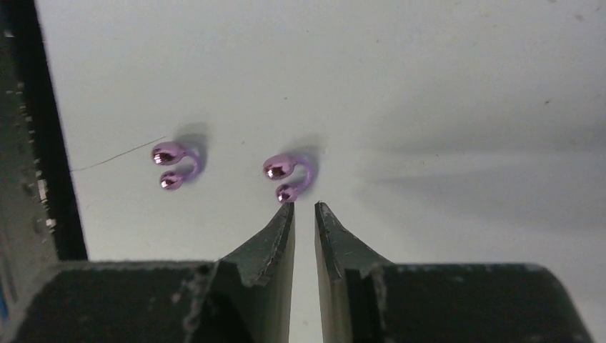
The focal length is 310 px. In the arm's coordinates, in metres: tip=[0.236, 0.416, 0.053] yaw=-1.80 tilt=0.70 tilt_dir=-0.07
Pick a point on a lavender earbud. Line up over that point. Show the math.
Lavender earbud: at (279, 166)
Spot straight below the gripper: (312, 190)
Offset right in the image ≈ -0.017 m
Offset up in the image ≈ 0.017 m
Image right, in the arm's axes = (cos(yaw), sin(yaw)) = (cos(-1.80), sin(-1.80)) = (-0.227, -0.974)
Image up, in the arm's axes = (-sin(yaw), cos(yaw)) = (0.974, -0.227)
Move = offset right × image right + offset up × image up = -0.017 × (-0.227, -0.974) + 0.017 × (0.974, -0.227) = (0.020, 0.013) m
Target = tip + move = (0.236, 0.416) + (0.020, 0.013) = (0.256, 0.429) m
Distance to move = √(0.020² + 0.013²) = 0.024 m
Lined up before the move (within 0.02 m)? 0.024 ≥ 0.02, so no
